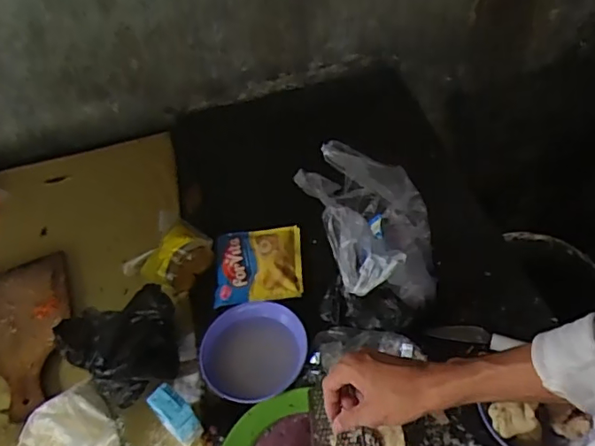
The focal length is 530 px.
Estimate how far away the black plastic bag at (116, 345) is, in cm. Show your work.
Edges: (61, 353), (173, 304)
Physical span ≈ 18.0 cm
Span in the image = √((173 - 61)² + (353 - 304)²) = 122 px
Distance from the camera = focal length · physical span / span in the image = 530 · 18.0 / 122 = 78.2 cm
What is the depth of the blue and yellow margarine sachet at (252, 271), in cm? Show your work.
Edges: (216, 266), (302, 267)
Physical span ≈ 14.0 cm
Span in the image = √((302 - 216)² + (267 - 266)²) = 86 px
Distance from the camera = focal length · physical span / span in the image = 530 · 14.0 / 86 = 86.3 cm
